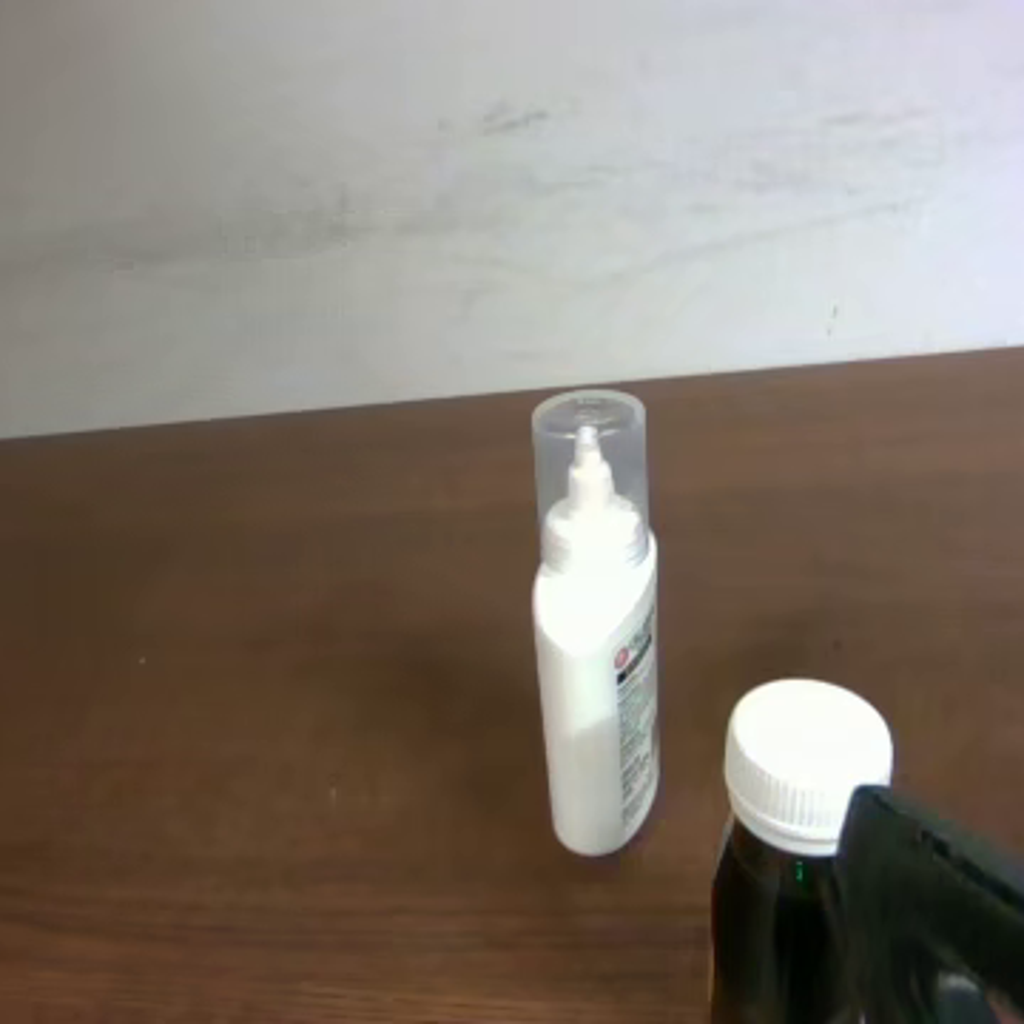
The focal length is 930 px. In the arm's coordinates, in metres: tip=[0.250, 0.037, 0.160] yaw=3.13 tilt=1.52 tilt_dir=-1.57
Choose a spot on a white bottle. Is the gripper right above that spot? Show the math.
White bottle: pixel (598, 573)
Going straight down, the gripper lands: below the image
Gap right in the image ~ 0.044 m
Gap up in the image ~ 0.140 m
Image right, in the arm's axes = (cos(yaw), sin(yaw)) = (cos(3.13), sin(3.13)) = (-1.000, 0.012)
Image up, in the arm's axes = (-sin(yaw), cos(yaw)) = (-0.012, -1.000)
Move = gap right * image right + gap up * image up = 0.044 * (-1.000, 0.012) + 0.140 * (-0.012, -1.000) = (-0.046, -0.139) m
Target = tip + move = (0.250, 0.037) + (-0.046, -0.139) = (0.204, -0.102) m
Distance to move = sqrt((-0.046)**2 + (-0.139)**2) = 0.146 m
Lined up (within 0.02 m)? 0.146 >= 0.02, so no
